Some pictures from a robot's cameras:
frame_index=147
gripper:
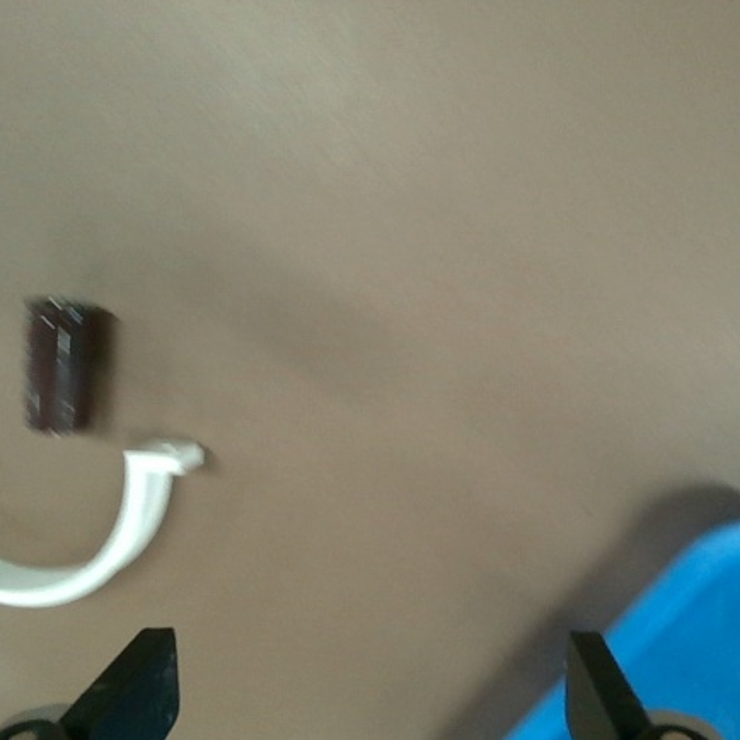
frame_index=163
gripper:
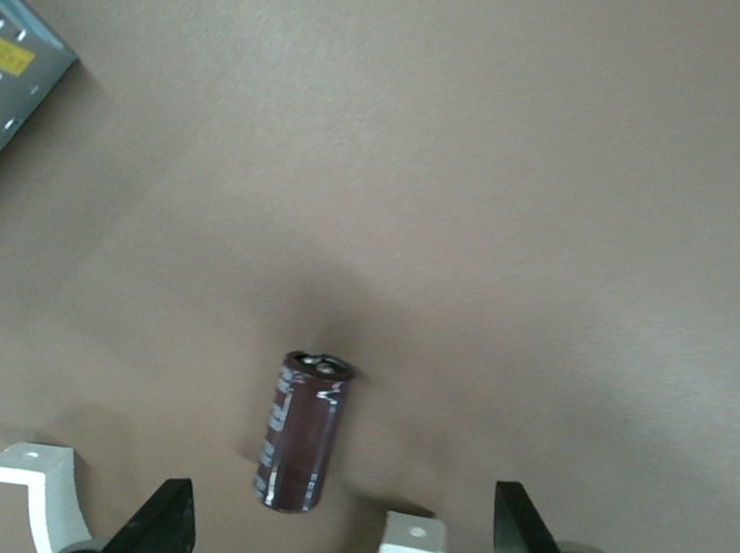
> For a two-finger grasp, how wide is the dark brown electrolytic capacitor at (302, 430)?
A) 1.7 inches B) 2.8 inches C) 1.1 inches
C)
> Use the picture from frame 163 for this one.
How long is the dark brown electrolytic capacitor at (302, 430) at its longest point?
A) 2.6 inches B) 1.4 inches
A)
